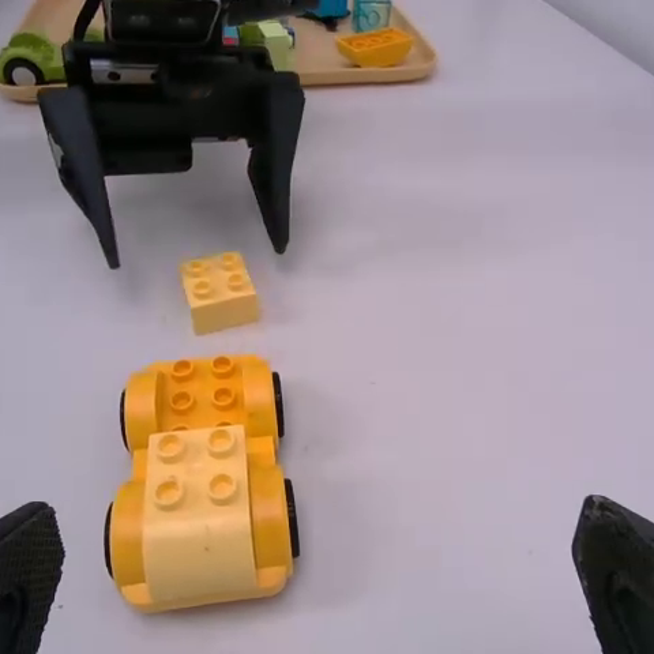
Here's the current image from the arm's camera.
In the left-right direction, the fitted block located at (x=199, y=511) is displaced from the claw by 3 cm left.
The fitted block located at (x=199, y=511) is at a depth of 16 cm.
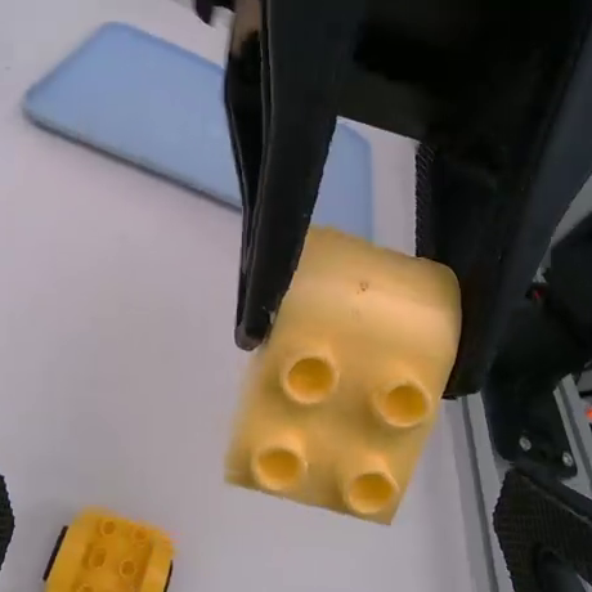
The yellow block located at (x=351, y=373) is at a depth of 8 cm.
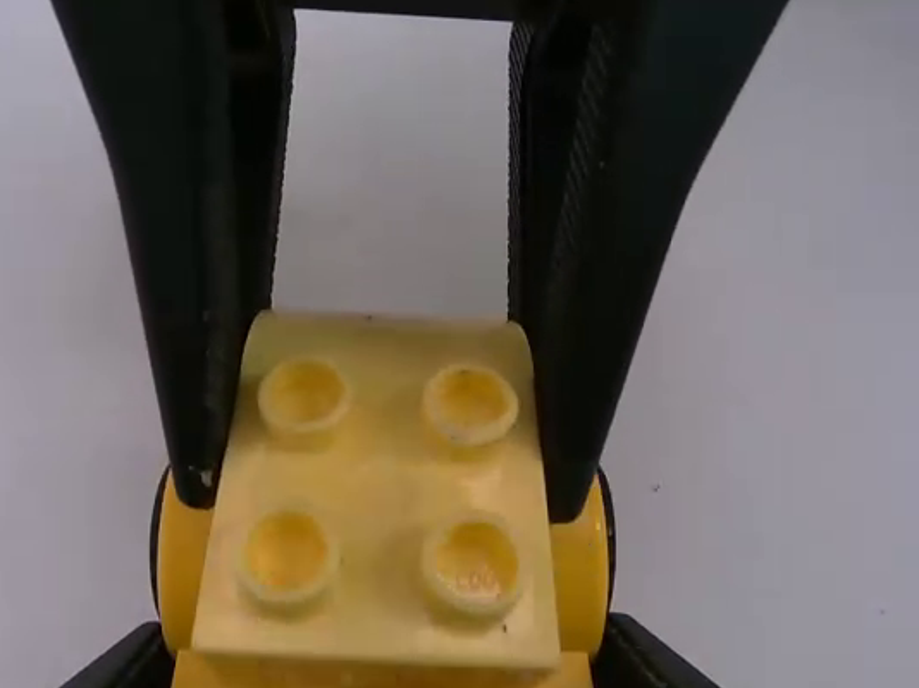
The pale yellow four-stud block located at (x=379, y=492) is at a depth of 7 cm.
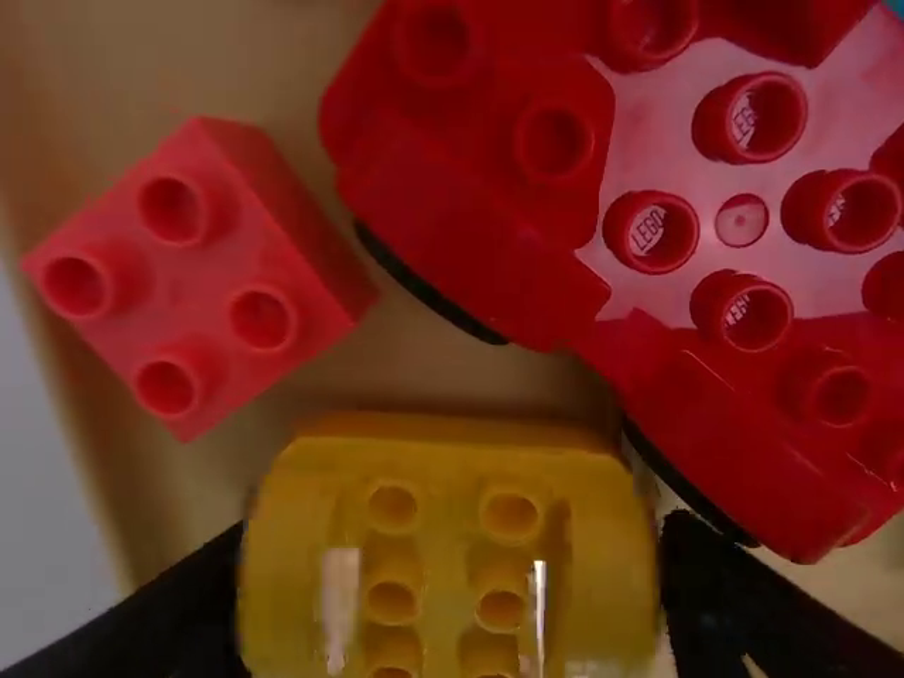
The red two-by-two brick is at a depth of 7 cm.
